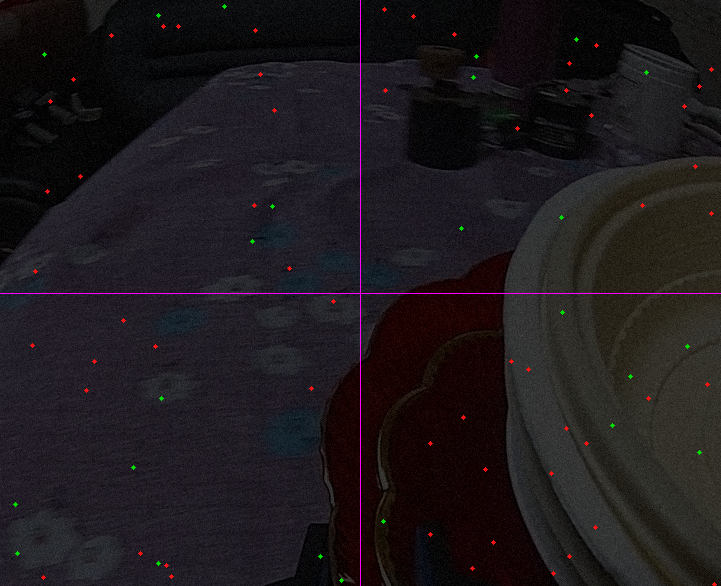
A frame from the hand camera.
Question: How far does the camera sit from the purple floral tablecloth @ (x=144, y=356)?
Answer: 21.9cm

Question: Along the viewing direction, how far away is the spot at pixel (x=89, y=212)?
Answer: 31.2cm

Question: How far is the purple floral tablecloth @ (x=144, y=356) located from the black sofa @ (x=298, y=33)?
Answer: 135.9cm

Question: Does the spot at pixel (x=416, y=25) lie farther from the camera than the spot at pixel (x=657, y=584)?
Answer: yes

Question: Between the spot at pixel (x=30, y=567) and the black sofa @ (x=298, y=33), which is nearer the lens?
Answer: the spot at pixel (x=30, y=567)

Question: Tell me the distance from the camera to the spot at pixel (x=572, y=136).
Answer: 42.5cm

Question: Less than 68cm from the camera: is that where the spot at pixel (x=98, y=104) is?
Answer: no

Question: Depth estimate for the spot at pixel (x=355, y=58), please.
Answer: 136.3cm

